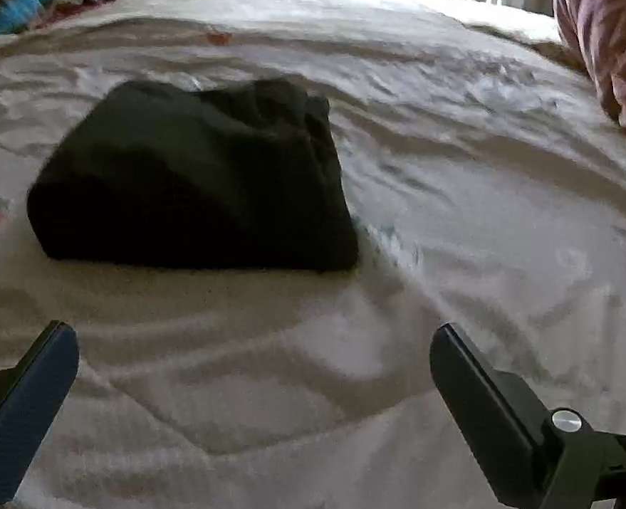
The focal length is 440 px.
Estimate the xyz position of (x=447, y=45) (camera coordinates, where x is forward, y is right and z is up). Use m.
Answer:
(0.728, 0.265, 0.381)

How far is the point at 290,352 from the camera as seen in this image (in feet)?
0.65

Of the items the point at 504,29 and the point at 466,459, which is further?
the point at 504,29

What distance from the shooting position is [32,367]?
0.255ft

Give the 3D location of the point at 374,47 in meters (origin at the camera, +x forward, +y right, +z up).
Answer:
(0.641, 0.107, 0.327)

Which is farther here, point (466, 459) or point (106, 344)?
point (106, 344)

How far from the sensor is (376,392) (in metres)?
0.19

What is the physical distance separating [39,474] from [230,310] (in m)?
0.12

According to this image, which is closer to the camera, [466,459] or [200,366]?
[466,459]

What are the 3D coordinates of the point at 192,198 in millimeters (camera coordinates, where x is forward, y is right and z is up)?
(230, -65, 30)

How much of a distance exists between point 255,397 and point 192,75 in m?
0.47

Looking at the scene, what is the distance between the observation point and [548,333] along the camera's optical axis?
0.22m

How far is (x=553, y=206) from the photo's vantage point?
1.086 ft

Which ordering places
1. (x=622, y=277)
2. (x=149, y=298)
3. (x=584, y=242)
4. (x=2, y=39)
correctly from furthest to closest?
(x=2, y=39), (x=584, y=242), (x=622, y=277), (x=149, y=298)

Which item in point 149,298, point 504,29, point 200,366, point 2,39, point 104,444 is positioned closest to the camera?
point 104,444

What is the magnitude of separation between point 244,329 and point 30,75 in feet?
1.84

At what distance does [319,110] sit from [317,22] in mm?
641

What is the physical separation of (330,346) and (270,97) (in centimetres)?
22.7

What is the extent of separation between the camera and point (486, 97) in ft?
1.71

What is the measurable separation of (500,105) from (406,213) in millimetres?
301

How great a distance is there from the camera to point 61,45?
0.59 m

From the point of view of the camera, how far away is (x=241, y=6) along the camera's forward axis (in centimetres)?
97.8

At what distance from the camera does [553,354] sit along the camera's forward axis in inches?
8.05
